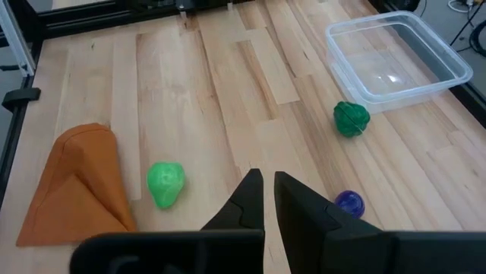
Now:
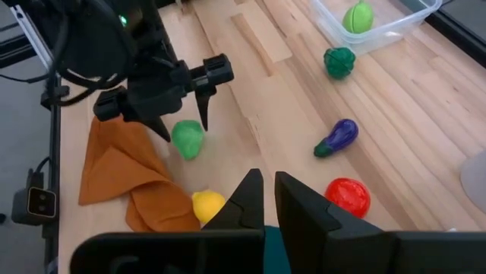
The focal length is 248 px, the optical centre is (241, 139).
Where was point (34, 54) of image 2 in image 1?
[7, 45]
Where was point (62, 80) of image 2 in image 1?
[35, 79]
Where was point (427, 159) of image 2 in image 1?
hidden
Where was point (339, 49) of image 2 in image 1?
[354, 105]
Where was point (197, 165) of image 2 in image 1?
[170, 216]
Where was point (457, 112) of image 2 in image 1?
[475, 201]
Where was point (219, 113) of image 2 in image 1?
[206, 155]
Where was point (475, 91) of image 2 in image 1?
out of view
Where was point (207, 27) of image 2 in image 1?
[210, 49]
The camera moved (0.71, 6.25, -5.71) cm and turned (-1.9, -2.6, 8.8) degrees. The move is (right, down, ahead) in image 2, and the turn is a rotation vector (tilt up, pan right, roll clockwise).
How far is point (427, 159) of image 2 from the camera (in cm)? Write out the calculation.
Match in image 1: hidden, so can't triangulate
Estimated depth: about 34.5 cm
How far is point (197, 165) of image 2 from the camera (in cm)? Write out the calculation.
Match in image 1: (170, 216)
Lens distortion: small
Without the rotation = (170, 216) rotated by (1.9, 2.6, -8.8) degrees = (194, 215)
Shift in y = 215 - 165 = 50 px
Pixels from centre = 215 - 139 = 76 px
Depth = (focal length * move down - pixels from centre * move ahead) / shift = (248 * 6.25 - 76 * (-5.71)) / 50 = (1550 - (-433.96)) / 50 = 1983.96 / 50 = 39.7 cm
